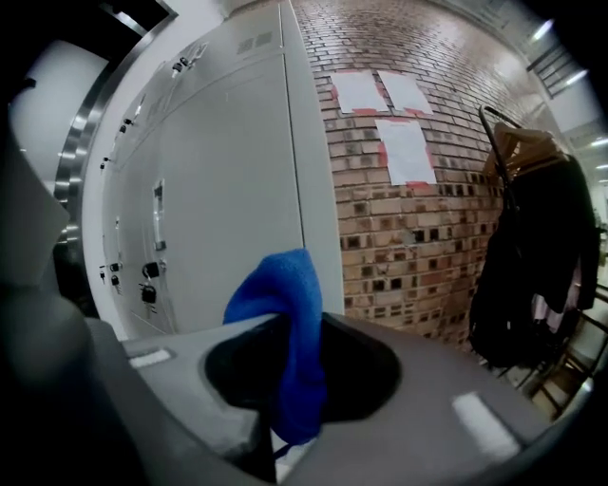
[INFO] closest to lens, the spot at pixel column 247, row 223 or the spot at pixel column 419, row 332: the spot at pixel column 247, row 223
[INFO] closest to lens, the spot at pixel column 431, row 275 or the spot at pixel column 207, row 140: the spot at pixel column 207, row 140
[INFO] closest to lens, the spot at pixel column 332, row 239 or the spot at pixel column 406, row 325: the spot at pixel column 332, row 239
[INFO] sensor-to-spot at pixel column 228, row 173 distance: 14.4 cm
